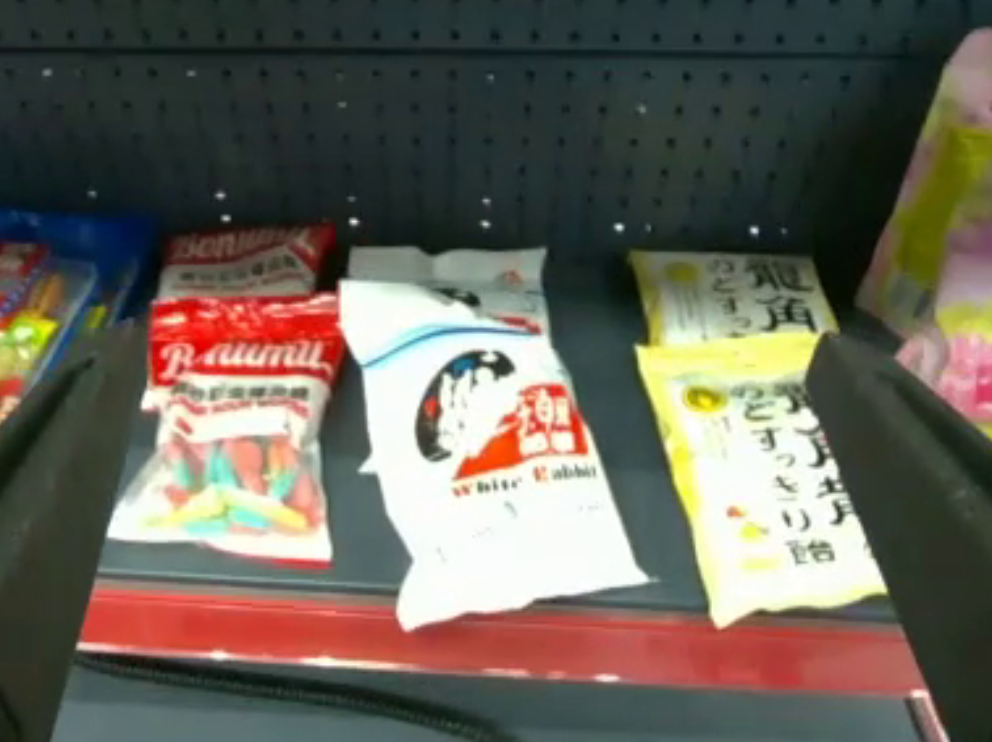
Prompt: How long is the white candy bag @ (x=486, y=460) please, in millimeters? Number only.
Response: 147

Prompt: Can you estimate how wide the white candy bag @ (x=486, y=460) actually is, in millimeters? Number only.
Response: 102

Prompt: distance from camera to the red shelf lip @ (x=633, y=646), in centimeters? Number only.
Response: 38.3

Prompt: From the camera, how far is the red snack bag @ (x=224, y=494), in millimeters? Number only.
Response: 409

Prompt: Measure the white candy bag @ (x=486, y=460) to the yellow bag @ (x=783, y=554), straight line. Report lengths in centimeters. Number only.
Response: 13.9

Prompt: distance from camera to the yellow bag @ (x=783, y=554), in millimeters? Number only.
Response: 386

